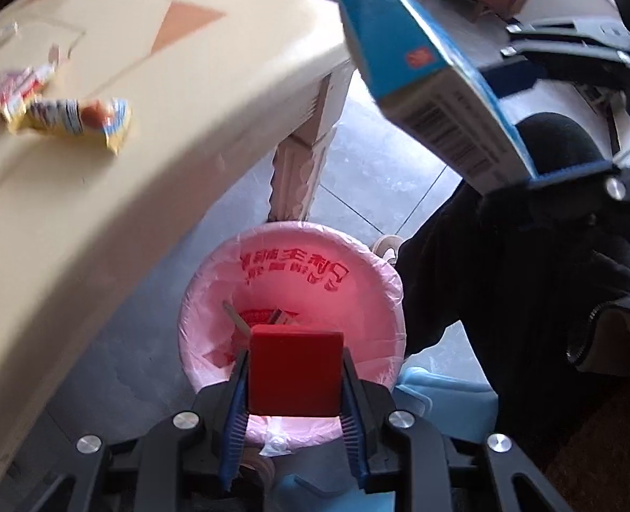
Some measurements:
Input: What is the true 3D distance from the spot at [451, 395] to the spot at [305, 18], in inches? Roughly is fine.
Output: 20 inches
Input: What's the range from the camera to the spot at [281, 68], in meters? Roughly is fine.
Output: 0.24 meters
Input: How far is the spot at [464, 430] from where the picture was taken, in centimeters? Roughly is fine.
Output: 34 centimeters
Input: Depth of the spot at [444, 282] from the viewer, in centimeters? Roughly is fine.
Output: 40 centimeters
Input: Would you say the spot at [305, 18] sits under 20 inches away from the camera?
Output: Yes
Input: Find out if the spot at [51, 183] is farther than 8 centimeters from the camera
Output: Yes
